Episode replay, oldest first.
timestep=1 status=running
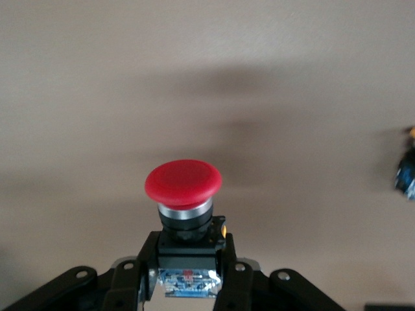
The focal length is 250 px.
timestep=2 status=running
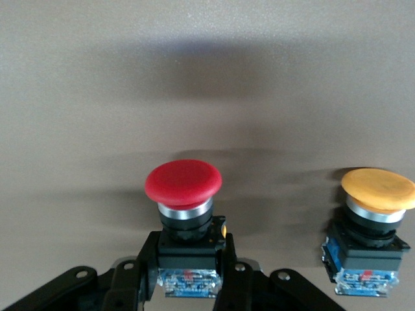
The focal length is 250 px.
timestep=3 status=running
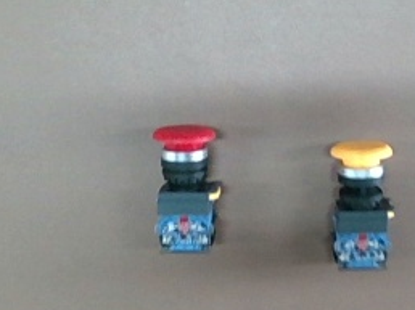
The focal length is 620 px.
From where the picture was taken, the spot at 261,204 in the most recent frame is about forty-two centimetres away.
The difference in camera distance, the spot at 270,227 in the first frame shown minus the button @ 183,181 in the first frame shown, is twenty-two centimetres.
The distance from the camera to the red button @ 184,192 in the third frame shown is forty centimetres.
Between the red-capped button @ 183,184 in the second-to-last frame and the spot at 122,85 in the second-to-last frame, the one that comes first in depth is the red-capped button @ 183,184 in the second-to-last frame.
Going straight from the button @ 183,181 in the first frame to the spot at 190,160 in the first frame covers two centimetres.
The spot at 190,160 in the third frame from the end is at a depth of fifteen centimetres.
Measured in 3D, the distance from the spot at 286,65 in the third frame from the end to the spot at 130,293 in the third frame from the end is twenty-six centimetres.
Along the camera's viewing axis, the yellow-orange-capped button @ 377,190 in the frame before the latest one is fourteen centimetres out.
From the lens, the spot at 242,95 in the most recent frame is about forty-one centimetres away.
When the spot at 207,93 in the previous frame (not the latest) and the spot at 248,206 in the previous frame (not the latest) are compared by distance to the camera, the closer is the spot at 207,93 in the previous frame (not the latest).
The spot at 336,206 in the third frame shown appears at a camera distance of forty centimetres.
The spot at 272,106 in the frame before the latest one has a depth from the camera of fifteen centimetres.
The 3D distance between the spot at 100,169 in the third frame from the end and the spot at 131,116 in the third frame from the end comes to nine centimetres.
